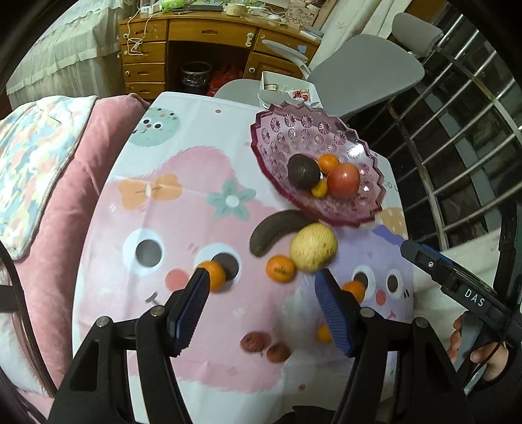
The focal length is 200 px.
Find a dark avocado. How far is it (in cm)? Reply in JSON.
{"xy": [303, 170], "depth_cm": 30.8}
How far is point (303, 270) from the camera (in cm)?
27.2
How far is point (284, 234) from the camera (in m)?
0.32
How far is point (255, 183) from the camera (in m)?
0.34
